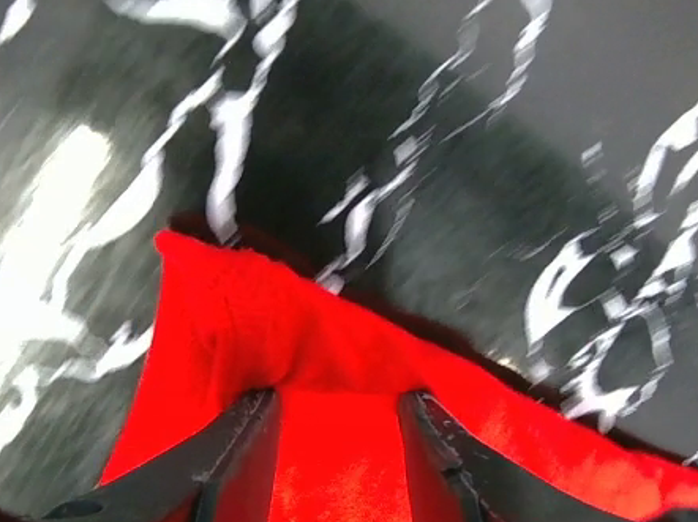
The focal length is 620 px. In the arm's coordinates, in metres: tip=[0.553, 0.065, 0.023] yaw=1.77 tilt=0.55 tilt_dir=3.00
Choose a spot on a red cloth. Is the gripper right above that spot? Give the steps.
Red cloth: at (242, 324)
Going straight down, the gripper lands at: (334, 395)
Error right in the picture ~ -0.022 m
Error up in the picture ~ 0.022 m
Picture right, in the arm's axes = (cos(yaw), sin(yaw)) = (cos(1.77), sin(1.77)) = (-0.198, 0.980)
Picture up, in the arm's axes = (-sin(yaw), cos(yaw)) = (-0.980, -0.198)
Move = error right * picture right + error up * picture up = -0.022 * (-0.198, 0.980) + 0.022 * (-0.980, -0.198) = (-0.017, -0.026) m
Target = tip + move = (0.553, 0.065) + (-0.017, -0.026) = (0.536, 0.039) m
Distance to move = sqrt((-0.017)**2 + (-0.026)**2) = 0.031 m
Lined up (within 0.02 m)? 0.031 >= 0.02, so no
